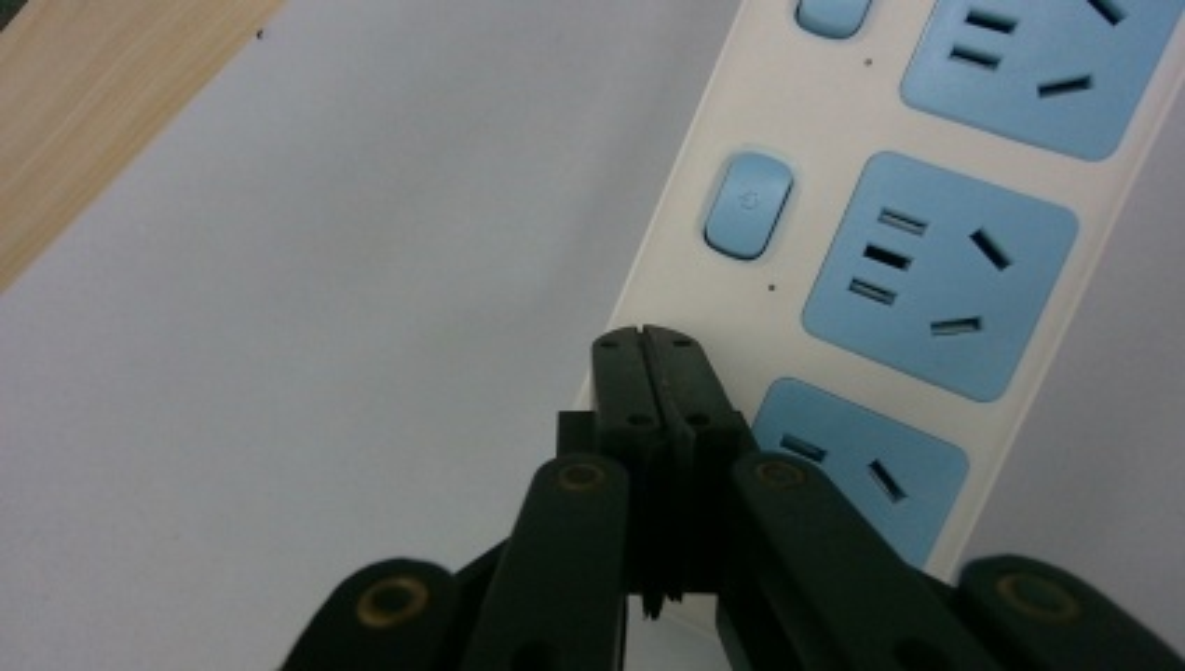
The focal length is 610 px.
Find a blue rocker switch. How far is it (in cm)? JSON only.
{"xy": [758, 180], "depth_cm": 10.6}
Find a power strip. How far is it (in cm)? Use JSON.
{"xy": [920, 141], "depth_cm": 10.2}
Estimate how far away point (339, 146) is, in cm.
16.1
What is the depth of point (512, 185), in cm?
15.0
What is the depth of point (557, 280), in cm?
14.6
